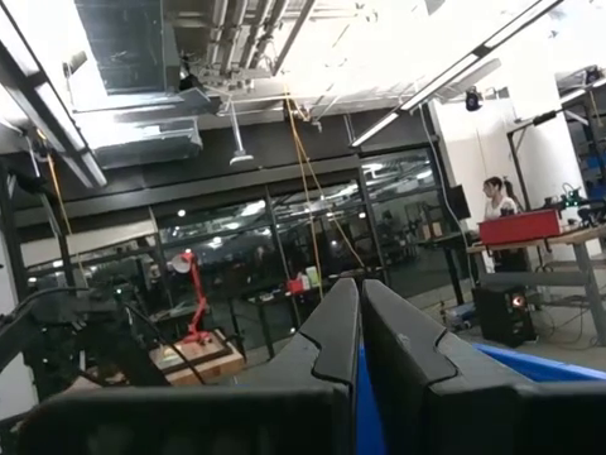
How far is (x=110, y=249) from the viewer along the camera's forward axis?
467.7cm

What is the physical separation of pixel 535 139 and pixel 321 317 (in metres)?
4.904

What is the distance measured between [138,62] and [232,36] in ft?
2.971

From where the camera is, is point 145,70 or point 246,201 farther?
point 246,201

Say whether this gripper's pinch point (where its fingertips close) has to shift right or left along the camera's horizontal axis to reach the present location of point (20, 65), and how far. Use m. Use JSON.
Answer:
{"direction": "left", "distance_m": 1.332}

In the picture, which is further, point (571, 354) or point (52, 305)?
point (571, 354)

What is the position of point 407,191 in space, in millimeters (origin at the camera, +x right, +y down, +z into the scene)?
(1389, -479, 5401)

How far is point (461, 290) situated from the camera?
4.735 meters

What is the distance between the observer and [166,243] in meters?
4.834

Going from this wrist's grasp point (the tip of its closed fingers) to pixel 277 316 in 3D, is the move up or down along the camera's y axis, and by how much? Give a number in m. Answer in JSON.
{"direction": "down", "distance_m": 1.026}

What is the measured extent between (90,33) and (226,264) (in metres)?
3.024

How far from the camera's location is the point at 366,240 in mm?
5208

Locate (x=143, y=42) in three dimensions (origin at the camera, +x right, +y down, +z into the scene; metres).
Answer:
(-0.939, -1.092, 2.468)

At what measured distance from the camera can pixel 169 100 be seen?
3.581 meters

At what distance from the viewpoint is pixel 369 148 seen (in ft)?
17.740

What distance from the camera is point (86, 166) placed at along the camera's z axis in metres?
3.526

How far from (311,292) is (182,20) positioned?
113.93 inches

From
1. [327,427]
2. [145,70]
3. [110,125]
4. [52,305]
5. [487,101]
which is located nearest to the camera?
[327,427]

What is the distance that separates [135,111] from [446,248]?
133.08 inches

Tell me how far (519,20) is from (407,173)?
268.2 cm

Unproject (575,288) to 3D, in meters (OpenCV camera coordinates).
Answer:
(2.291, 0.516, 3.311)

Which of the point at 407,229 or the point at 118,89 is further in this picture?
the point at 407,229

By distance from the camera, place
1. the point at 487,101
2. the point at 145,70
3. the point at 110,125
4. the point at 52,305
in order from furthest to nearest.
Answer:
the point at 487,101, the point at 110,125, the point at 145,70, the point at 52,305

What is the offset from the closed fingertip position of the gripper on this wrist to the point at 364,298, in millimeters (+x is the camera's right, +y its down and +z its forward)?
(-3, -1, -15)

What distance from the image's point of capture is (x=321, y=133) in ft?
17.507

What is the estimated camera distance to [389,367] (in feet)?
0.259

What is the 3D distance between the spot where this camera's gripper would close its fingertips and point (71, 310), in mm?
623
